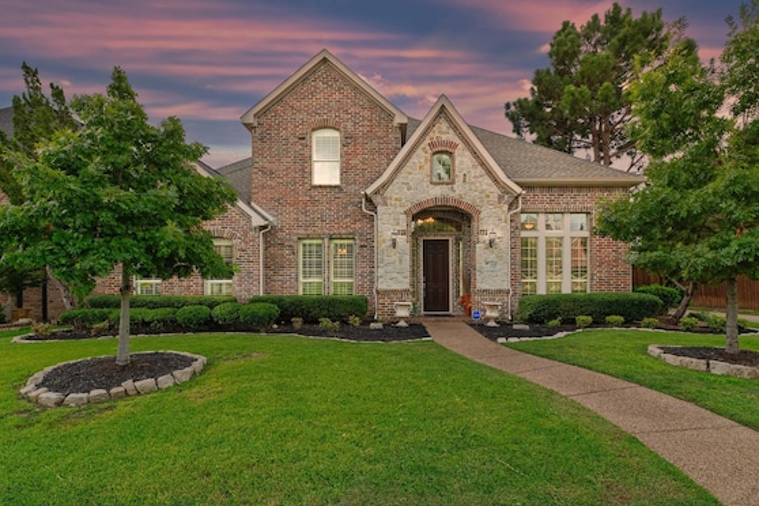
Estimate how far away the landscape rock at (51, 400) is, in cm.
500.4
